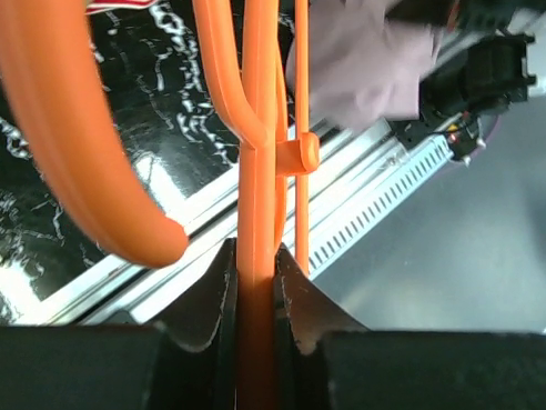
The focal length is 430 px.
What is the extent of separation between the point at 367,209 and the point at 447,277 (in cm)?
16.9

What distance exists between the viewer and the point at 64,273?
438 millimetres

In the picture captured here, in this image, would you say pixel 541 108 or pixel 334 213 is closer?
pixel 334 213

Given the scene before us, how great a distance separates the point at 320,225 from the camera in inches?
21.79

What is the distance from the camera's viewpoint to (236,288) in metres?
0.105

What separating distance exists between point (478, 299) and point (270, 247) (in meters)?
0.642

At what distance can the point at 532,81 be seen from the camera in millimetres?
485

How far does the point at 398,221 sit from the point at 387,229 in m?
0.022

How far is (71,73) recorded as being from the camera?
0.044 meters

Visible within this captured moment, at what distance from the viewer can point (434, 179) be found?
0.628 m

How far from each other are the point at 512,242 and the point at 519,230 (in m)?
0.027

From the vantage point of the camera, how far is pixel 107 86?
0.456m

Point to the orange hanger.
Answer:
(260, 89)

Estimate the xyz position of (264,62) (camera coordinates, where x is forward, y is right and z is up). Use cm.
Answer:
(11.7, -0.2, 3.9)

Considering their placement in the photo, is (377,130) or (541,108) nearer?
(377,130)

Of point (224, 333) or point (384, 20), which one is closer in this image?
point (224, 333)

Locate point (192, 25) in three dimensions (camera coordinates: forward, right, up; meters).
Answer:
(0.493, -0.094, 0.209)

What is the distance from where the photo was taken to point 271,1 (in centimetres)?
12.2
